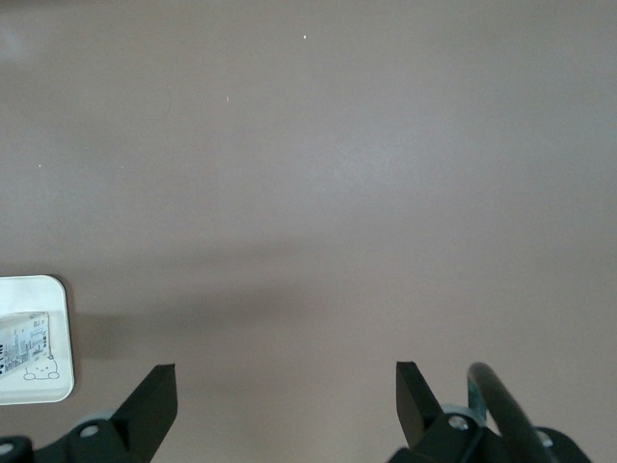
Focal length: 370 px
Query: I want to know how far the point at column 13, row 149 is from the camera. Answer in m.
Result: 0.598 meters.
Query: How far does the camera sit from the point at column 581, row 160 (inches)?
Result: 23.7 inches.
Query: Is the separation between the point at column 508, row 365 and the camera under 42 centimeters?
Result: No.
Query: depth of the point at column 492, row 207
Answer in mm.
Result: 609 millimeters.
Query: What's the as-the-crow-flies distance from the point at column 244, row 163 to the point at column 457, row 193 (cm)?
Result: 34.9 centimeters.
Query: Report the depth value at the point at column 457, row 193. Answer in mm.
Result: 607 millimeters.
